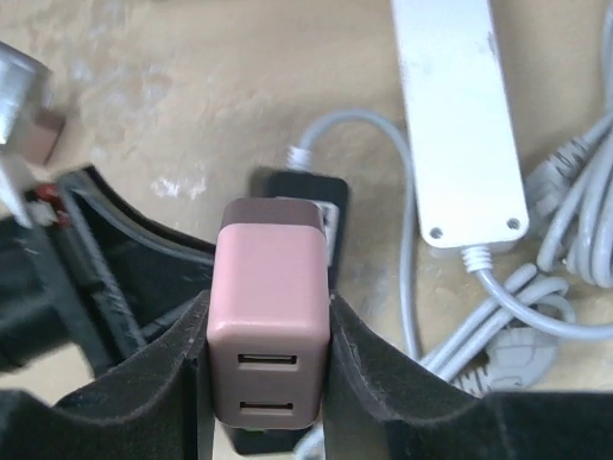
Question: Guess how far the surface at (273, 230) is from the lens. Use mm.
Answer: About 122 mm.

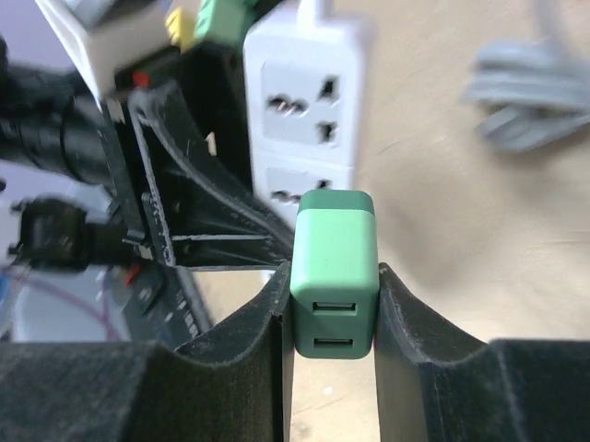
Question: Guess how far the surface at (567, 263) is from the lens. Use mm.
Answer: About 215 mm.

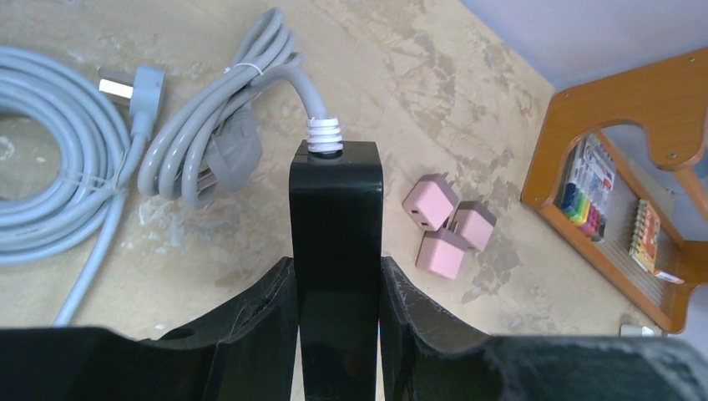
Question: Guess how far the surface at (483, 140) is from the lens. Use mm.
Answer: About 438 mm.

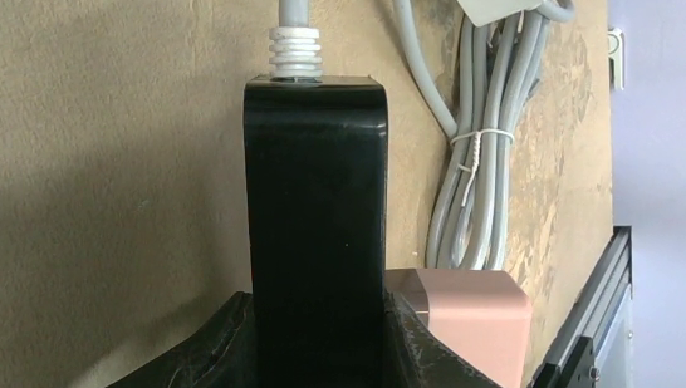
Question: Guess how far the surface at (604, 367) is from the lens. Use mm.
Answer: About 577 mm.

